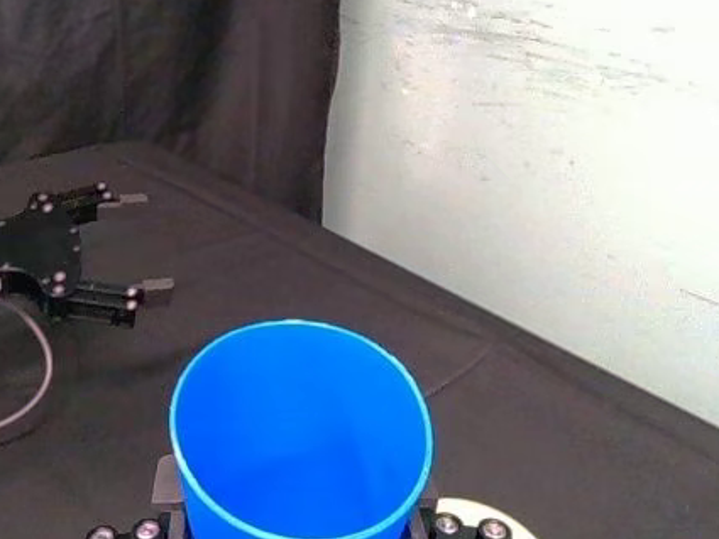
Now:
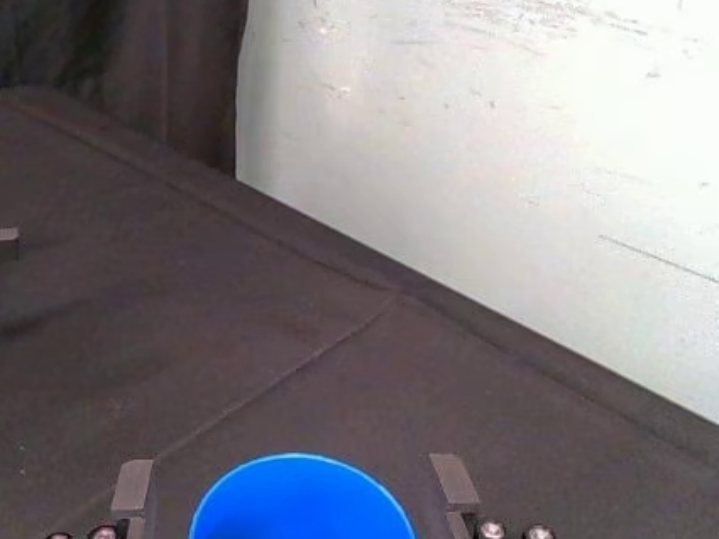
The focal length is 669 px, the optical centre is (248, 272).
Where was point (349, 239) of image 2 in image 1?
[443, 290]
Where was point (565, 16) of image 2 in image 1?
[645, 84]
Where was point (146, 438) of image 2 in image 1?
hidden
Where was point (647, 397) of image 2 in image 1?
out of view
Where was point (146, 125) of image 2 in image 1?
[235, 177]
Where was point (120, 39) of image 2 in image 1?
[215, 98]
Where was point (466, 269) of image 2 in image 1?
[543, 318]
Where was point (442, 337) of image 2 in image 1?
[538, 384]
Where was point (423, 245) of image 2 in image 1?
[501, 294]
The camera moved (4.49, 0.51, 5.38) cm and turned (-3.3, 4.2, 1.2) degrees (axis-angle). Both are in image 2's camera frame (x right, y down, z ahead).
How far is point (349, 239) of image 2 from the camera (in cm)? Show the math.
Match in image 1: (443, 290)
Lens distortion: small
With the camera's turn undone = (443, 290) rotated by (3.3, -4.2, -1.2) degrees = (391, 248)
Disparity in x = 391 - 349 = 42 px
Pixels from centre = 391 - 248 = 143 px
Depth = (focal length * move right - pixels from centre * move ahead) / disparity = (669 * 4.49 - 143 * 5.38) / 42 = (3003.81 - 769.34) / 42 = 2234.47 / 42 = 53.2 cm
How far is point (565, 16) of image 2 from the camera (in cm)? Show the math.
Match in image 1: (645, 84)
Lens distortion: small
With the camera's turn undone = (645, 84) rotated by (3.3, -4.2, -1.2) degrees = (583, 42)
Disparity in y = 42 - 16 = 26 px
Pixels from centre = 42 - 272 = -230 px
Depth = (focal length * move down - pixels from centre * move ahead) / disparity = (669 * 0.51 - (-230) * 5.38) / 26 = (341.19 - (-1237.4)) / 26 = 1578.59 / 26 = 60.7 cm
